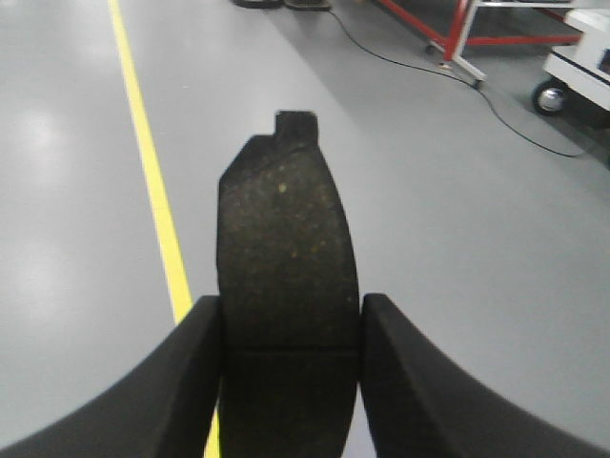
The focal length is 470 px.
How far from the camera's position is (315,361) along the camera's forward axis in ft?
0.392

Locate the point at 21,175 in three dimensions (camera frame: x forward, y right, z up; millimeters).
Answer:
(1752, -1002, 123)

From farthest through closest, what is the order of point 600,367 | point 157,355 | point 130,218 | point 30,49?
point 30,49 → point 130,218 → point 600,367 → point 157,355

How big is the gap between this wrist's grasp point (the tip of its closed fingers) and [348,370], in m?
0.037

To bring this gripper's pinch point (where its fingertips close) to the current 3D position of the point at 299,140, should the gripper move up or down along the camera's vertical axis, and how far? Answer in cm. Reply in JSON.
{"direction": "up", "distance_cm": 5.5}

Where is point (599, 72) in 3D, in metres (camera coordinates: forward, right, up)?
(2.272, 1.477, 0.653)

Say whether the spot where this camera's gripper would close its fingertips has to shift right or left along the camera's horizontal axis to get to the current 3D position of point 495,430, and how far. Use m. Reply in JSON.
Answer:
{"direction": "right", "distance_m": 0.028}

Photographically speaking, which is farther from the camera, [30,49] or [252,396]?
[30,49]

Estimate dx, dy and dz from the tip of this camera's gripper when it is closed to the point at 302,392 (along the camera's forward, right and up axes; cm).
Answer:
(0.6, 0.2, -1.9)

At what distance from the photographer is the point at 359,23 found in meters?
3.479

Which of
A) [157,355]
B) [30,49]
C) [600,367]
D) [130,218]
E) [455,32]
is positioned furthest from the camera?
[455,32]

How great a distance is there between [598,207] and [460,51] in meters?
1.415

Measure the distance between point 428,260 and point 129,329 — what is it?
3.218 ft

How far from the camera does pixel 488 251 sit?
5.517 feet

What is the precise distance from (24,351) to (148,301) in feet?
1.072

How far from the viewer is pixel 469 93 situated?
272.6 cm

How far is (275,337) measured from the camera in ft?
0.384

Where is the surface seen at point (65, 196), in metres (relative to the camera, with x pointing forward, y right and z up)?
(1.684, -0.809, 0.044)

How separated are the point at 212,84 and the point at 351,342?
2471mm

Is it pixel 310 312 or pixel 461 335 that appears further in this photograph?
pixel 461 335

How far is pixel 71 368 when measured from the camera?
1.200 meters

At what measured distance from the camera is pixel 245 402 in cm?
12.8

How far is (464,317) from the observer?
144.2 cm

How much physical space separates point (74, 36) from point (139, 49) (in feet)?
1.277

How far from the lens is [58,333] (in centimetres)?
127.2

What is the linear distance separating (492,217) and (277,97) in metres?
1.205
